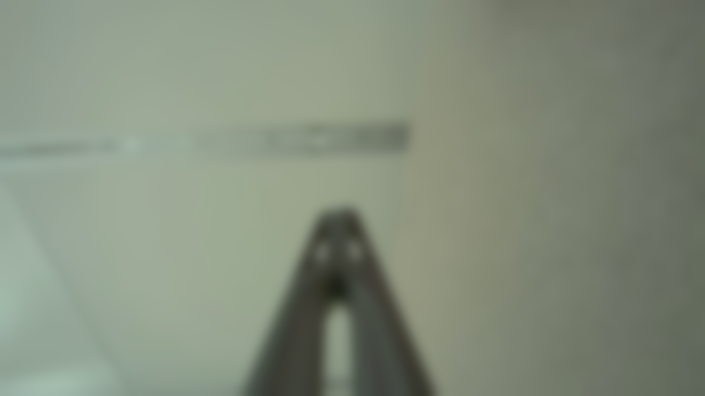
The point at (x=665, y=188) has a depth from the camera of 14 centimeters.
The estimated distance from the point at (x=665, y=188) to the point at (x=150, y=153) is 77 centimeters.
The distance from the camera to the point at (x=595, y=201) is 17 centimeters.
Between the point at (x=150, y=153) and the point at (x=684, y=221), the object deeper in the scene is the point at (x=150, y=153).
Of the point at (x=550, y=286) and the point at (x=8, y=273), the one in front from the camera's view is the point at (x=550, y=286).
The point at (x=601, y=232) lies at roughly 17 centimeters from the camera.
